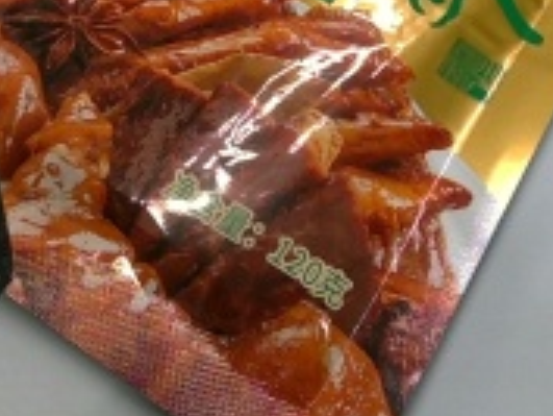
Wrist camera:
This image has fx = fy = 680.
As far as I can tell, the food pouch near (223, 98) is 15.1 cm from the camera.
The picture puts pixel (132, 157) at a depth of 14.6 cm.
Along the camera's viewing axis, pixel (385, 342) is 13.4 cm out.
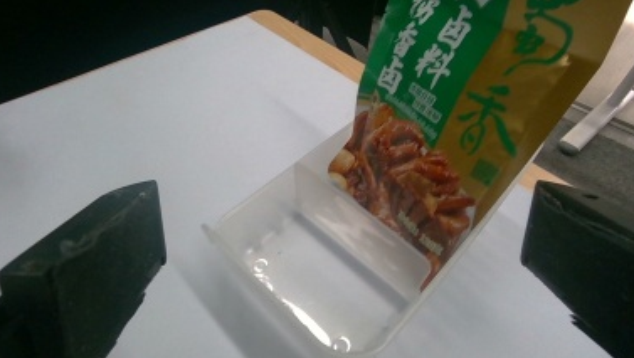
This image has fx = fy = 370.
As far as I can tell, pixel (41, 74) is 95.2 cm from the camera.
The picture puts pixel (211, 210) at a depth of 33.7 cm.
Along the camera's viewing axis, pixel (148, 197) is 8.0 cm out.
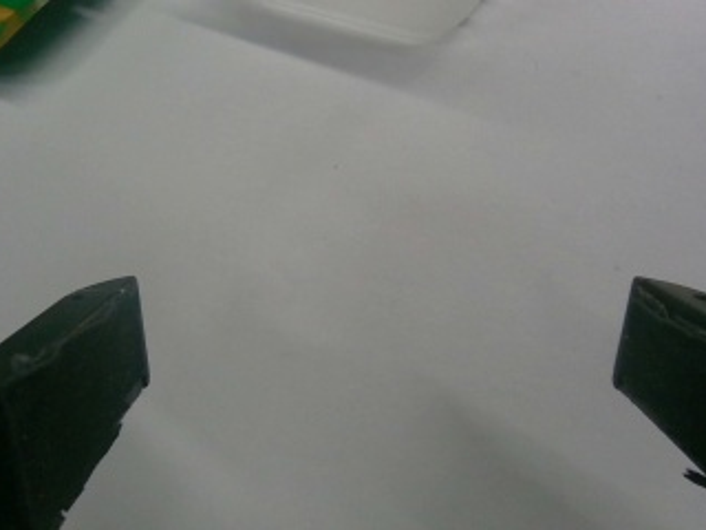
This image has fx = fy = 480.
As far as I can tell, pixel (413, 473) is 13.2 cm from the camera.
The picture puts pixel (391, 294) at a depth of 16.2 cm.
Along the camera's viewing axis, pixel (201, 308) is 16.3 cm out.
